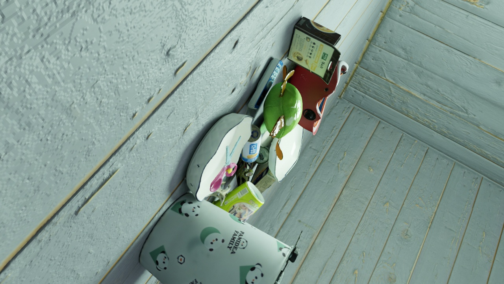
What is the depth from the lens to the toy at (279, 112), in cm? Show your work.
Opposite edges: (284, 65), (280, 159)
Real span across the line of sight ≈ 22.2 cm
Span in the image = √((284 − 280)² + (159 − 65)²) = 94 px
Focal length ≈ 360 px
Distance from the camera = focal length × real span / span in the image = 360 × 22.2 / 94 = 85.0 cm
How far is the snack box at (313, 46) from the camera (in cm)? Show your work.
Opposite edges: (291, 37), (339, 60)
Real span across the line of sight ≈ 12.6 cm
Span in the image = √((339 − 291)² + (60 − 37)²) = 53 px
Distance from the camera = focal length × real span / span in the image = 360 × 12.6 / 53 = 85.6 cm
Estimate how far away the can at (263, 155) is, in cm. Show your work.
Opposite edges: (266, 146), (260, 164)
Real span across the line of sight ≈ 5.7 cm
Span in the image = √((266 − 260)² + (164 − 146)²) = 19 px
Distance from the camera = focal length × real span / span in the image = 360 × 5.7 / 19 = 108.0 cm
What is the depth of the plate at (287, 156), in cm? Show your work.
Opposite edges: (296, 125), (280, 181)
Real span across the line of sight ≈ 18.1 cm
Span in the image = √((296 − 280)² + (181 − 125)²) = 58 px
Distance from the camera = focal length × real span / span in the image = 360 × 18.1 / 58 = 112.3 cm
